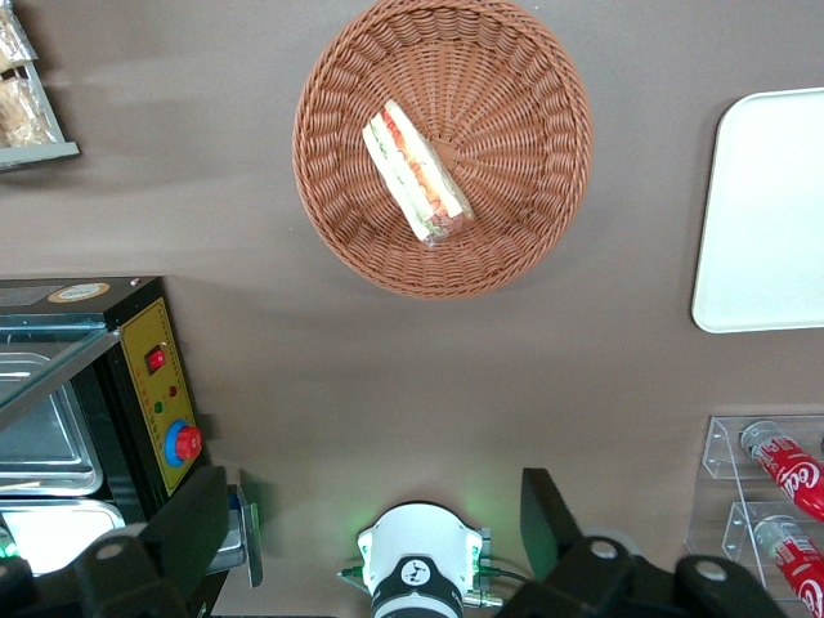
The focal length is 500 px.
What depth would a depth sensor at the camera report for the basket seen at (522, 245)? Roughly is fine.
Approximately 21 inches.
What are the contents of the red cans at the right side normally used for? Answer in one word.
Drinking
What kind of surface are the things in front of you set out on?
They are set out on a plain grey-brown surface.
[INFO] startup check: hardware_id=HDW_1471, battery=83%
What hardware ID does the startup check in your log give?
The hardware ID is HDW_1471.
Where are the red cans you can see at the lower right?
In a clear rack
